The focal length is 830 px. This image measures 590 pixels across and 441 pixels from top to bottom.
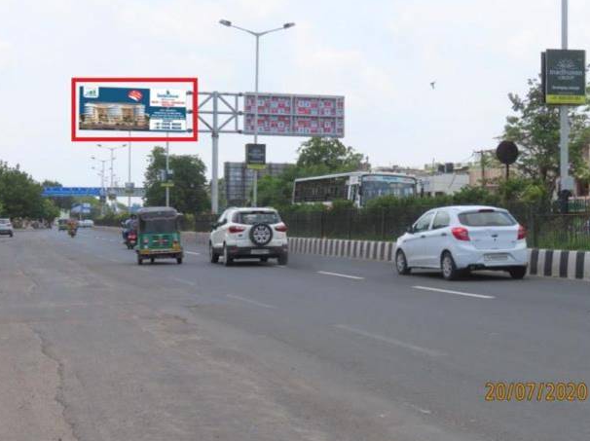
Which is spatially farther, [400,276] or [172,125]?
[172,125]

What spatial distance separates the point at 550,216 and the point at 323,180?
27.8 m

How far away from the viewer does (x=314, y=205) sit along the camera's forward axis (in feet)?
125

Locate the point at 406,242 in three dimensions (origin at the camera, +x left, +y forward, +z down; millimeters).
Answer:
(-2633, 19531, 529)

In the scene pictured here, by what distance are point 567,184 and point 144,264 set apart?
12.6 meters

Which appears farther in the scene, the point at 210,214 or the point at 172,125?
the point at 210,214

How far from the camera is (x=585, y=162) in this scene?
4998 centimetres

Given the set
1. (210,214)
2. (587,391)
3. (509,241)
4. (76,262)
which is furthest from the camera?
(210,214)

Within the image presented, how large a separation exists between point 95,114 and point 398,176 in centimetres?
1499

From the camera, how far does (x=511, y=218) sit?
1732cm

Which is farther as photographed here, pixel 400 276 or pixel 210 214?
pixel 210 214

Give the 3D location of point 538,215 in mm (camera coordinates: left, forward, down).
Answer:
(-6072, 20591, -122)

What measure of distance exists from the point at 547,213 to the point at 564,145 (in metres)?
2.65

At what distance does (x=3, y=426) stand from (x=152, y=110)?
118ft

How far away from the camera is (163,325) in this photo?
10817 millimetres

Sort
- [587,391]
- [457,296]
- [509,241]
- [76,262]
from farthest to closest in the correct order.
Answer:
[76,262], [509,241], [457,296], [587,391]

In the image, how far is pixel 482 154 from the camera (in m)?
50.3

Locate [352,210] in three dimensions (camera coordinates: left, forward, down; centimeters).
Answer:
(-229, 3270, -39)

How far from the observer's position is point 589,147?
180 ft

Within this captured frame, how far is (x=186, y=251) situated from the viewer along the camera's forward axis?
3621 centimetres

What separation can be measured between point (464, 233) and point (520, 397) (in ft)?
34.5

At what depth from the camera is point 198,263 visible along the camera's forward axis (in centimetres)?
2600

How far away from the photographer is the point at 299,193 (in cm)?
5204
